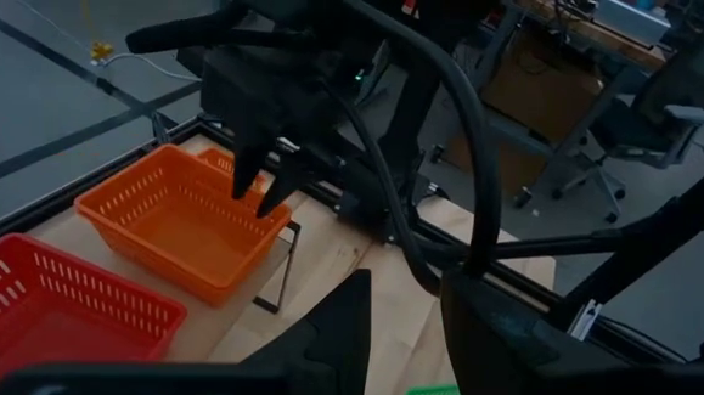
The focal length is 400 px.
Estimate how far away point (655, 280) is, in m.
2.318
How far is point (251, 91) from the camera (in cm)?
21.8
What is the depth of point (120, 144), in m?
1.755
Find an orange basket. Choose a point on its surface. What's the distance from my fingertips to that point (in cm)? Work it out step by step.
Where the fingertips would meet: at (411, 291), depth ≈ 11.0 cm
Orange basket: at (168, 218), depth ≈ 40.6 cm
Forward = object depth - fingertip depth = 40.6 - 11.0 = 29.6 cm
Right of the fingertips ≈ -22.4 cm
Down from the fingertips ≈ -2.4 cm
Total distance = √(forward² + right² + down²) = √(29.6² + (-22.4)² + (-2.4)²) = 37.2 cm
